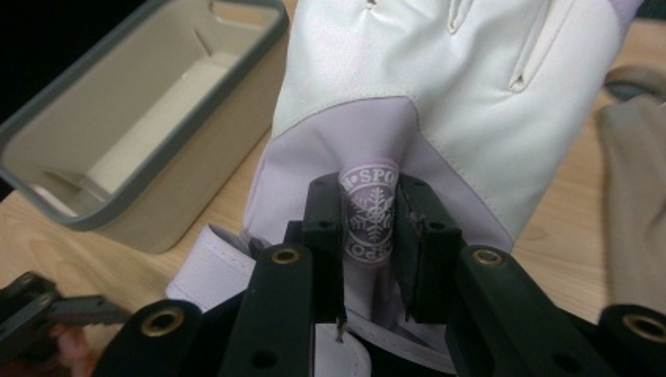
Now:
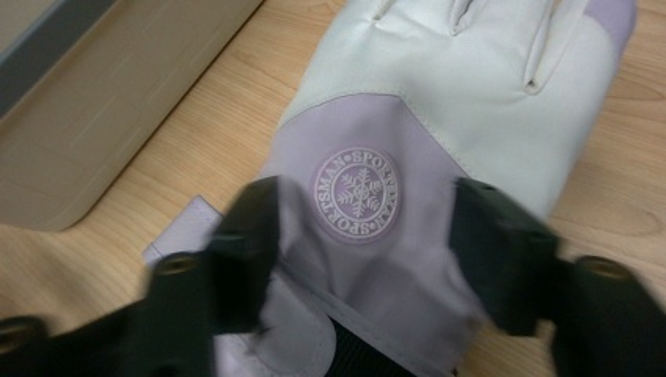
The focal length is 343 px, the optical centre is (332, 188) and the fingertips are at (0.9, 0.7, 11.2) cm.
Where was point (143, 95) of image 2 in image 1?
[222, 160]
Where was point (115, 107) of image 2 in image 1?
[206, 168]
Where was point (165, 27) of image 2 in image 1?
[240, 117]
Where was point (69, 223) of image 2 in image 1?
[166, 249]
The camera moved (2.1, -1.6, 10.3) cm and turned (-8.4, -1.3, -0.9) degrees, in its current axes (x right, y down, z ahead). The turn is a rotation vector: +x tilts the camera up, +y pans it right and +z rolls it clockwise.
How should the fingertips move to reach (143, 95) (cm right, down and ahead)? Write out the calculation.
Same point in image 1: (222, 160)
Lens distortion: small
Without the rotation = (222, 160) rotated by (8.4, 1.3, 0.9) degrees = (229, 107)
Shift in x = 229 - 143 = 86 px
Pixels from centre = 229 - 332 = -103 px
Depth = (focal length × move right - pixels from centre × move ahead) / shift = (343 × 2.1 - (-103) × 10.3) / 86 = (720.3 - (-1060.9)) / 86 = 1781.2 / 86 = 20.7 cm
Right of the camera = (x - centre x) × depth / focal length = (143 - 332) × 20.7 / 343 = -11.4 cm
Down from the camera = (y - centre y) × depth / focal length = (95 - 188) × 20.7 / 343 = -5.6 cm
From the fingertips = (right, down, depth) - fingertips = (-11.4, -5.6, 20.7) - (0.9, 0.7, 11.2) = (-12.3, -6.3, 9.5) cm
Between the fingers? no
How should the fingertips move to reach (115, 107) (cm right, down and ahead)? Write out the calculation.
Same point in image 1: (206, 168)
Lens distortion: small
Without the rotation = (206, 168) rotated by (8.4, 1.3, 0.9) degrees = (213, 115)
Shift in x = 213 - 115 = 98 px
Pixels from centre = 213 - 332 = -119 px
Depth = (focal length × move right - pixels from centre × move ahead) / shift = (343 × 2.1 - (-119) × 10.3) / 98 = (720.3 - (-1225.7)) / 98 = 1946 / 98 = 19.9 cm
Right of the camera = (x - centre x) × depth / focal length = (115 - 332) × 19.9 / 343 = -12.6 cm
Down from the camera = (y - centre y) × depth / focal length = (107 - 188) × 19.9 / 343 = -4.7 cm
From the fingertips = (right, down, depth) - fingertips = (-12.6, -4.7, 19.9) - (0.9, 0.7, 11.2) = (-13.5, -5.4, 8.7) cm
Between the fingers? no
